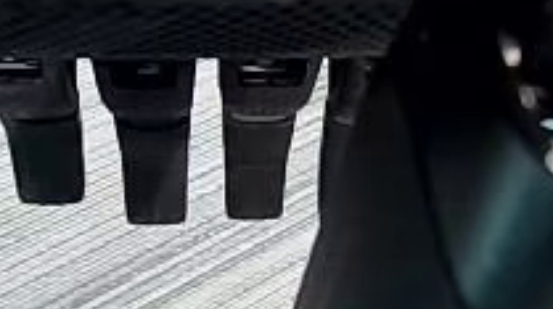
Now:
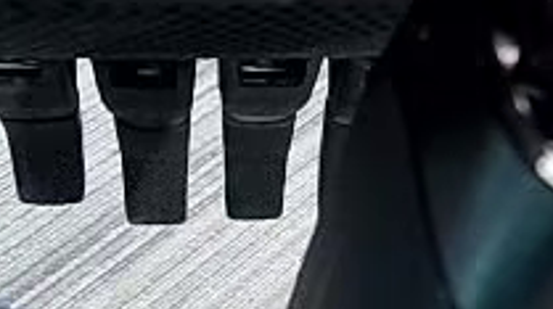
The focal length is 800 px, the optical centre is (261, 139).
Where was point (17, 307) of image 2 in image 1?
out of view
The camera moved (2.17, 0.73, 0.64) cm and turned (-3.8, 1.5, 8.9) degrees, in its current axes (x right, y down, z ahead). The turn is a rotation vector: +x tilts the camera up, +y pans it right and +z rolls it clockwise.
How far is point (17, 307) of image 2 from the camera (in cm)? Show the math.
In image 1: out of view, so can't triangulate
Estimated depth ≈ 58.8 cm
